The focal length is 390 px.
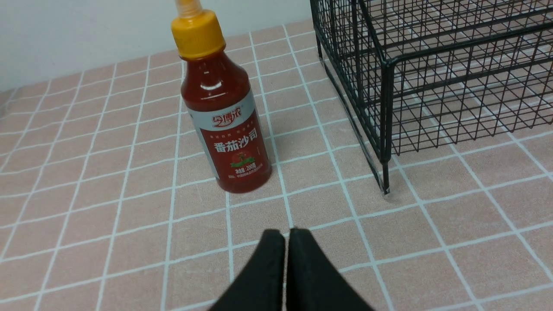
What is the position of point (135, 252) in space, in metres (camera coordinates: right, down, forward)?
(-0.111, 0.072, 0.305)

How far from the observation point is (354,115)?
0.381 meters

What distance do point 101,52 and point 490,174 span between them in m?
0.511

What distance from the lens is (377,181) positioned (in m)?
0.313

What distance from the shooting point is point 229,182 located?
12.70 inches

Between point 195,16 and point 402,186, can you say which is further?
point 402,186

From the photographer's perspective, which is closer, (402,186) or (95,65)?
(402,186)

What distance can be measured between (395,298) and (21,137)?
0.446m

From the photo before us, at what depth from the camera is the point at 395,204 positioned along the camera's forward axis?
295mm

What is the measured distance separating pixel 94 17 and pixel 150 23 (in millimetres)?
70

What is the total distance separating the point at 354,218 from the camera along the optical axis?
11.48 inches

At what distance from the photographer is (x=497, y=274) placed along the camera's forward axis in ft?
0.796

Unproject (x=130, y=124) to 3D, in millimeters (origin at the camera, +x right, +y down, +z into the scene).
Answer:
(-166, -40, 441)

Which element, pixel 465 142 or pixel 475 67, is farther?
pixel 475 67

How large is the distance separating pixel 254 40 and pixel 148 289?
0.373 m

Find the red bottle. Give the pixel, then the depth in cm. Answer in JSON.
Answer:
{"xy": [225, 112], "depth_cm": 27.2}

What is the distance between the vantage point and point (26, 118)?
1.617ft

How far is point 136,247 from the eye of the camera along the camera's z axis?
30.8cm
